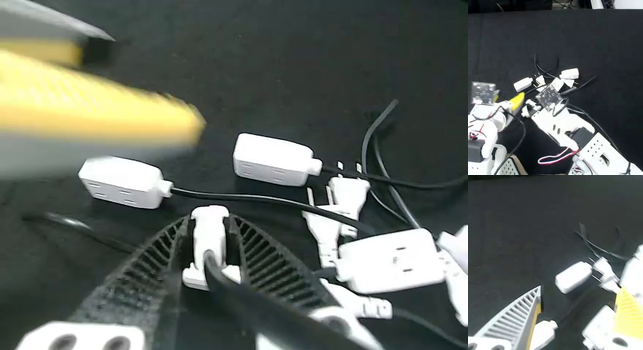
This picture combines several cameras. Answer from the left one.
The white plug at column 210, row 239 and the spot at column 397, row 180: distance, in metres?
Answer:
0.16 metres
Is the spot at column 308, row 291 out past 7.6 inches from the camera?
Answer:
No
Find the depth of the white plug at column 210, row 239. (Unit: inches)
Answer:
5 inches
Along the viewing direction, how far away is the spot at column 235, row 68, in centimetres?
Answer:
29 centimetres
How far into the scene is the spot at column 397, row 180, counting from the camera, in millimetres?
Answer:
226 millimetres
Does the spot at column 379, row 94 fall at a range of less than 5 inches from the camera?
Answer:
No
